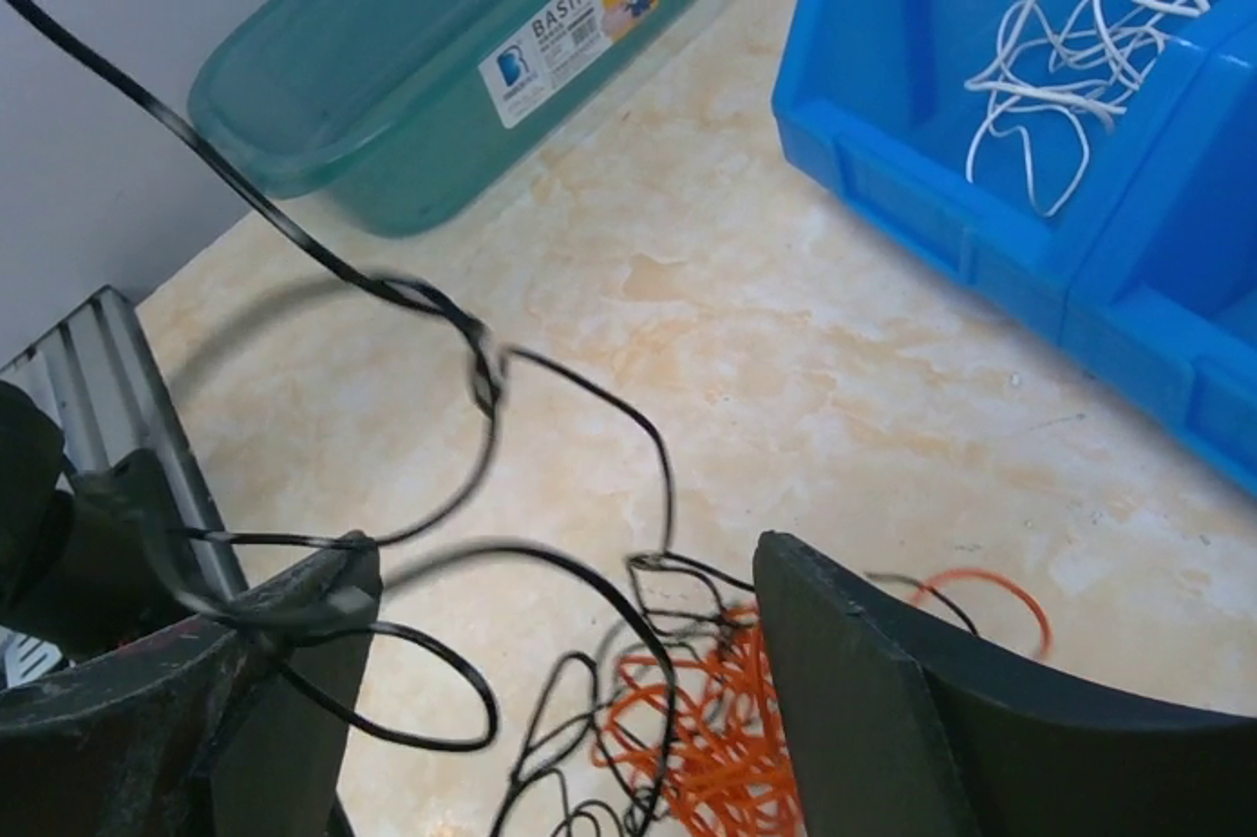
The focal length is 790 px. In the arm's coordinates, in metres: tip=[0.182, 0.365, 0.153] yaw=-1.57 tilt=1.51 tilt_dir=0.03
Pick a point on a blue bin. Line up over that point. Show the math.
Blue bin: at (1185, 279)
Where the gripper would land: (734, 741)
Gap right in the picture ≈ 0.161 m
Gap up in the picture ≈ 0.106 m
Picture right, in the arm's axes = (cos(yaw), sin(yaw)) = (cos(-1.57), sin(-1.57)) = (0.001, -1.000)
Picture up, in the arm's axes = (-sin(yaw), cos(yaw)) = (1.000, 0.001)
Move = gap right × picture right + gap up × picture up = 0.161 × (0.001, -1.000) + 0.106 × (1.000, 0.001) = (0.106, -0.161) m
Target = tip + move = (0.182, 0.365) + (0.106, -0.161) = (0.288, 0.204) m
Length of the move = √(0.106² + (-0.161)²) = 0.193 m
Lined up to begin with (within 0.02 m)? 0.193 ≥ 0.02, so no
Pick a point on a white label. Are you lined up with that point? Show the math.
White label: at (561, 40)
Where the gripper would land: (734, 741)
Gap right in the picture ≈ -0.042 m
Gap up in the picture ≈ 0.359 m
Picture right, in the arm's axes = (cos(yaw), sin(yaw)) = (cos(-1.57), sin(-1.57)) = (0.001, -1.000)
Picture up, in the arm's axes = (-sin(yaw), cos(yaw)) = (1.000, 0.001)
Move = gap right × picture right + gap up × picture up = -0.042 × (0.001, -1.000) + 0.359 × (1.000, 0.001) = (0.359, 0.042) m
Target = tip + move = (0.182, 0.365) + (0.359, 0.042) = (0.541, 0.407) m
Length of the move = √(0.359² + 0.042²) = 0.361 m
Lined up (within 0.02 m)? 0.361 ≥ 0.02, so no
